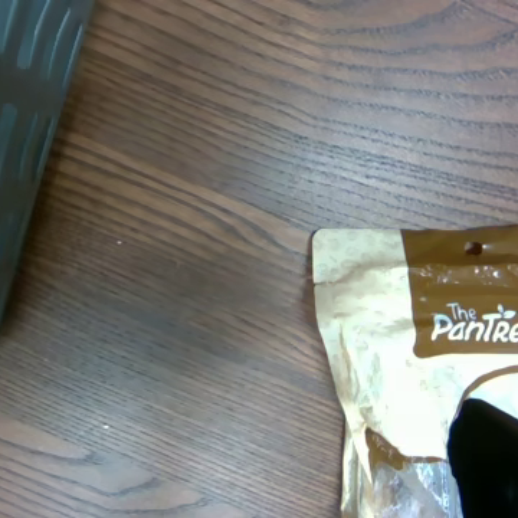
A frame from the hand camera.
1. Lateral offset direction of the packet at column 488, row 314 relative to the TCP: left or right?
That's right.
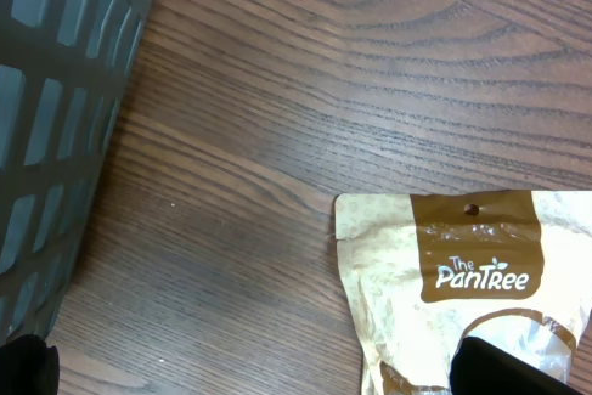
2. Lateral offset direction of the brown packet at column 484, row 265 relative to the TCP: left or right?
That's right.
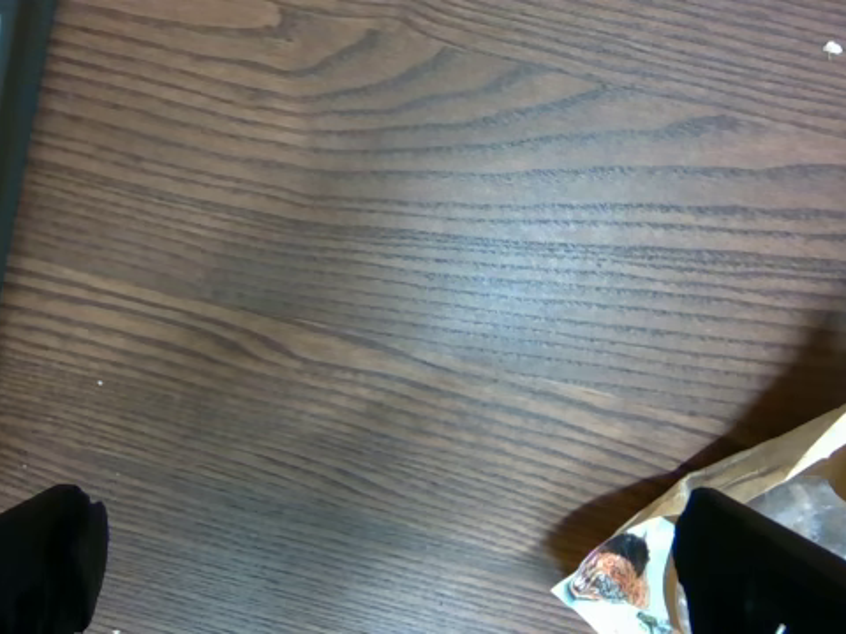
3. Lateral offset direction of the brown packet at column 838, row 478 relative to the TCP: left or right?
That's right.
